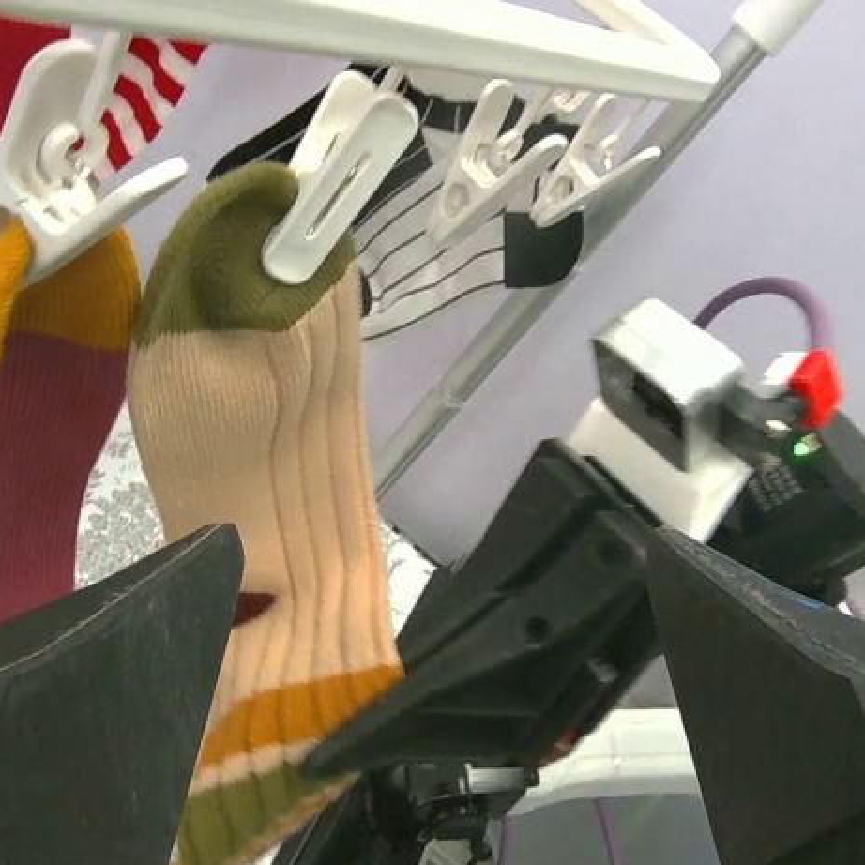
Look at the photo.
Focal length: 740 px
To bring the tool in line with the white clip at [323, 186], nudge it left.
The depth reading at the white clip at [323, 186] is 18.1 centimetres.
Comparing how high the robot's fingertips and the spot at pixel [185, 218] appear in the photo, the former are lower.
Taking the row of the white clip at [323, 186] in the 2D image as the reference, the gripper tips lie below it.
